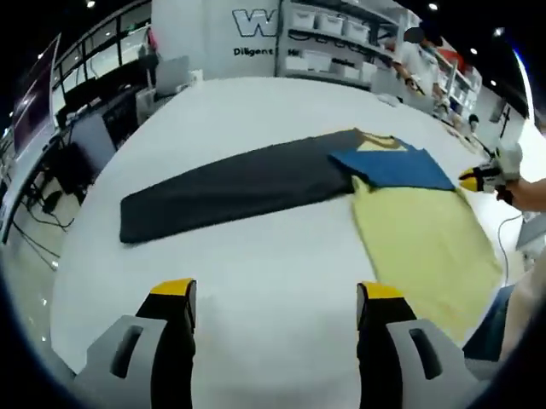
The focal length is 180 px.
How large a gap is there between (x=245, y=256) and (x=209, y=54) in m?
2.657

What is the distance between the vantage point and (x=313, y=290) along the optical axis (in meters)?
0.141

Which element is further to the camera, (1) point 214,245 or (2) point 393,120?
(2) point 393,120

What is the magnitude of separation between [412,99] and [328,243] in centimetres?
162.1

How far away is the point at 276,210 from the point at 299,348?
0.466ft

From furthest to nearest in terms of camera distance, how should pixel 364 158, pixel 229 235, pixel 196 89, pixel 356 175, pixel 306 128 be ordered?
pixel 196 89 > pixel 306 128 > pixel 364 158 > pixel 356 175 > pixel 229 235

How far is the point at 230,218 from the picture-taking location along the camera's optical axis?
187 millimetres

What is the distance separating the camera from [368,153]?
294 mm

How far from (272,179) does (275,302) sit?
5.87 inches

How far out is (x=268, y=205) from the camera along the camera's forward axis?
201mm

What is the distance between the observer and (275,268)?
154 millimetres

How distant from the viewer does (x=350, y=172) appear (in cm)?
24.3

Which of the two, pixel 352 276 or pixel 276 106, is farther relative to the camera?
pixel 276 106

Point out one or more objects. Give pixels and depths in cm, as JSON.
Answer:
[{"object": "brown collar", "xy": [381, 140], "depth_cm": 35.3}, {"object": "dark grey sleeve", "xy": [230, 187], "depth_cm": 21.6}]

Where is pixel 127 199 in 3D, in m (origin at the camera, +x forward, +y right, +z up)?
(0.188, -0.206, 0.006)

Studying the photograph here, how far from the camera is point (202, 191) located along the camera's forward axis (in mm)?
210

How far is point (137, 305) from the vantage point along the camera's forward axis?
111 mm

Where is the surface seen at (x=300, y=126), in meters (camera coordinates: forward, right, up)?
(0.353, 0.051, 0.163)
